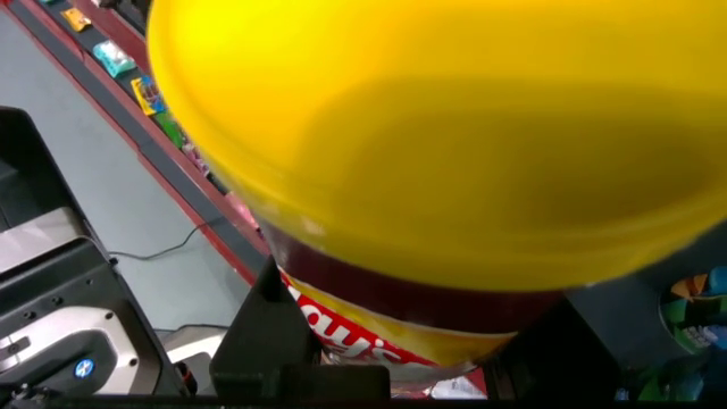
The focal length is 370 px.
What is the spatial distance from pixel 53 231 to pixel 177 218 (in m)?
0.900

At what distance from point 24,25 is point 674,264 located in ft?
7.732

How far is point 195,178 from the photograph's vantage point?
2.834ft

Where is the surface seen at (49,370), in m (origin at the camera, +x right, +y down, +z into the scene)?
(-0.314, 0.163, 0.377)

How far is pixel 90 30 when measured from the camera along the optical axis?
1001mm

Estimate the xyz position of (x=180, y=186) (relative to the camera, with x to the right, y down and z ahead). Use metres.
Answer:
(-0.623, -0.072, 1.276)

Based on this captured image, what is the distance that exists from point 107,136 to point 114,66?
0.611 meters

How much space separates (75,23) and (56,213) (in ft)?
2.868

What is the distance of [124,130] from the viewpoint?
1387 millimetres

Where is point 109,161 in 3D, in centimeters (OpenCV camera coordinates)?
(-93.3, -17.1, 137.6)

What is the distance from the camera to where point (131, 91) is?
913mm

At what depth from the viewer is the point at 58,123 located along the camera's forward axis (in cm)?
144.1

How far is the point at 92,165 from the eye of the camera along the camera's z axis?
1.368m

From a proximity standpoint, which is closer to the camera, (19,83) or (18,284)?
(18,284)

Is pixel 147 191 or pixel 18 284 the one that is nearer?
pixel 18 284

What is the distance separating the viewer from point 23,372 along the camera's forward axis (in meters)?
0.369

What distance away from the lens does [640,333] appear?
0.302 meters

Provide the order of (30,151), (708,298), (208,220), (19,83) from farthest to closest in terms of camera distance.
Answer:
1. (19,83)
2. (208,220)
3. (30,151)
4. (708,298)

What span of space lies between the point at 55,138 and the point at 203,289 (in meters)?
0.870

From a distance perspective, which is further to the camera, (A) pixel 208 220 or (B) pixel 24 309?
(A) pixel 208 220

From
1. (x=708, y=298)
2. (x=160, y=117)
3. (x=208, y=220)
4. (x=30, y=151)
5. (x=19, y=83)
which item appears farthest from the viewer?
(x=19, y=83)

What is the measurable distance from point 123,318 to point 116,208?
1.076 metres

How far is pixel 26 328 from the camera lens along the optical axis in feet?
1.261
